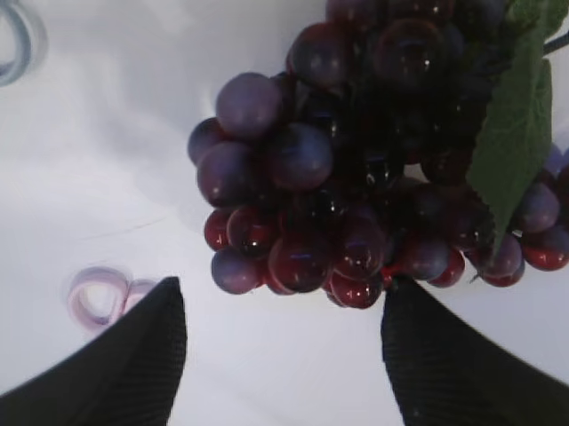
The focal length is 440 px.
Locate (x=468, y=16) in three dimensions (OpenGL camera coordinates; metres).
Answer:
(0.059, 0.059, -0.143)

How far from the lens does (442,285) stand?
175 millimetres

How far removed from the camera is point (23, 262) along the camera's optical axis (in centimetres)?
21.3

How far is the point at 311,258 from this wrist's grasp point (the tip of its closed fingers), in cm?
1.2

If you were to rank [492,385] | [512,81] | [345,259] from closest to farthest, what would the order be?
[492,385] < [512,81] < [345,259]

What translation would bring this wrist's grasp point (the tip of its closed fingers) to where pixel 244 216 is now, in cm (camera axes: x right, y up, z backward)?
(-1.2, 1.9, -1.9)

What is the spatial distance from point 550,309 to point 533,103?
5.55 inches

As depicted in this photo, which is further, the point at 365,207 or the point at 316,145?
the point at 365,207

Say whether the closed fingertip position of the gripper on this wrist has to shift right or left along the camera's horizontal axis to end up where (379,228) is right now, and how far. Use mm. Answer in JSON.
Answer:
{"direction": "right", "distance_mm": 30}

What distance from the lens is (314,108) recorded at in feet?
0.409

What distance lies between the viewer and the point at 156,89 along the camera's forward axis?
18.0 centimetres

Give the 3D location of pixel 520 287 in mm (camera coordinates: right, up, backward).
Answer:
(112, -43, -210)

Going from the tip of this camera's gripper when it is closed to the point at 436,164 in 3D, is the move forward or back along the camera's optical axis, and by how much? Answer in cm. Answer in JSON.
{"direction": "forward", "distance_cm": 2.7}

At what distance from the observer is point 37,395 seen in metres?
0.067

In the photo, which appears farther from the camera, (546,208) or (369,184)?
(546,208)

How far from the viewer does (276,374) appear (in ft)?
0.774

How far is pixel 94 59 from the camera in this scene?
0.176 meters

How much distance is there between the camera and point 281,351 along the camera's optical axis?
229 mm

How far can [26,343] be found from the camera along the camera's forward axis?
0.233 meters

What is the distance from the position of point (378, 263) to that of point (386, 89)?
0.052m

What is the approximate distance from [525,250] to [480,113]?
7.0 cm

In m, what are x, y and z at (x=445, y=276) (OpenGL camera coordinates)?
(0.062, -0.031, -0.171)

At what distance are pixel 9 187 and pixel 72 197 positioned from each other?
0.028m

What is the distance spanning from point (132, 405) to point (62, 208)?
14.6 centimetres

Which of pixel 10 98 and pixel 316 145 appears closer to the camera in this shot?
pixel 316 145

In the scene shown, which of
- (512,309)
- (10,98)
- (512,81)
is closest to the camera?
(512,81)

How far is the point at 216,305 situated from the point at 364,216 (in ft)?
0.382
